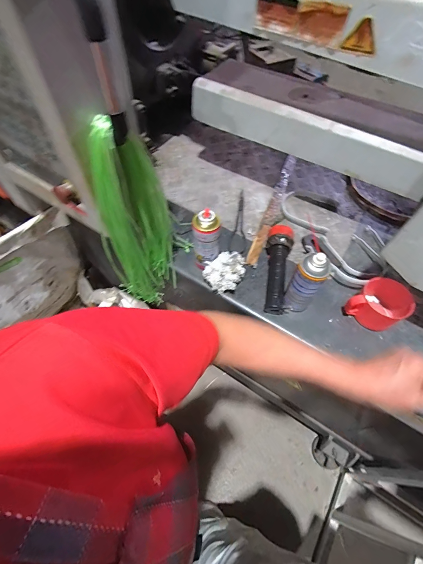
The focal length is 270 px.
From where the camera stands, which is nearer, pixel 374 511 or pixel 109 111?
pixel 109 111

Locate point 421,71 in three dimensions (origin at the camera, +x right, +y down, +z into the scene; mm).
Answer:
(396, -396, 511)

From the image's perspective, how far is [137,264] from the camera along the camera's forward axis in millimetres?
669

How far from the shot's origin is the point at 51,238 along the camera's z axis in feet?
3.00

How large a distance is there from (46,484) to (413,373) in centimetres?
38.5

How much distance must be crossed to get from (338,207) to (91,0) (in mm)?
796

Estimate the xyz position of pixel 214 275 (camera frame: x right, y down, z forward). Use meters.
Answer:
(0.007, -0.015, 0.673)

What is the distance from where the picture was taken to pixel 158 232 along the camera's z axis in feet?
2.07

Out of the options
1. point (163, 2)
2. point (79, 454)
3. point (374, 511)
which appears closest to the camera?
point (79, 454)

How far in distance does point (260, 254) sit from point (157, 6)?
74.6 centimetres

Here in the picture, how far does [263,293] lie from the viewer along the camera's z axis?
0.70 m

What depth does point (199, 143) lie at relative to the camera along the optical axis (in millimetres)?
1058

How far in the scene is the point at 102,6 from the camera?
0.31 m

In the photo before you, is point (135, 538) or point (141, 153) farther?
point (141, 153)

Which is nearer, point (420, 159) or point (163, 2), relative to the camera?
point (420, 159)

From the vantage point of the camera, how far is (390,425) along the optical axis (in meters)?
0.98

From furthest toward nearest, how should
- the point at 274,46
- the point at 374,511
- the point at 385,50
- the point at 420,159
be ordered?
1. the point at 274,46
2. the point at 374,511
3. the point at 420,159
4. the point at 385,50

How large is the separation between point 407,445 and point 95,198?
1.23 meters

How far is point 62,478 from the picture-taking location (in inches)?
5.98

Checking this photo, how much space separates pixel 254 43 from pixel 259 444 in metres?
2.68

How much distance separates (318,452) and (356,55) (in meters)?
1.33

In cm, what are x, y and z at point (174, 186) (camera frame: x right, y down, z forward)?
(-12.4, -32.1, 91.2)

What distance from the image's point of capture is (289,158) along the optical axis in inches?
38.88
